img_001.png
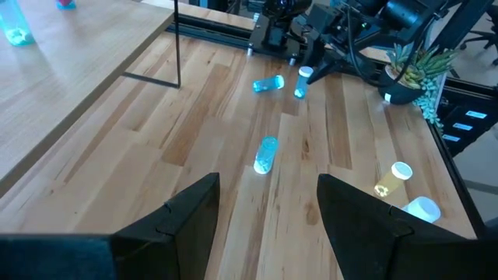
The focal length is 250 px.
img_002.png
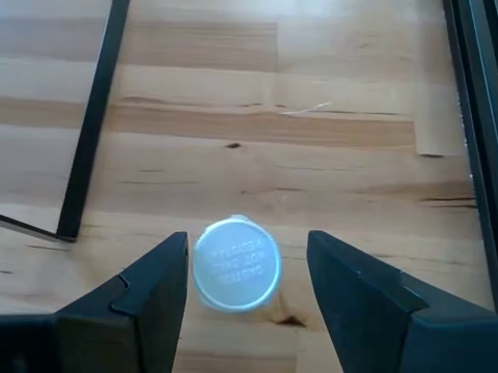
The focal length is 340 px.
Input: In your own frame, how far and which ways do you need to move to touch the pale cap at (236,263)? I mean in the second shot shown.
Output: 0.2 inches to the left, 0.0 inches down, 0.4 inches back.
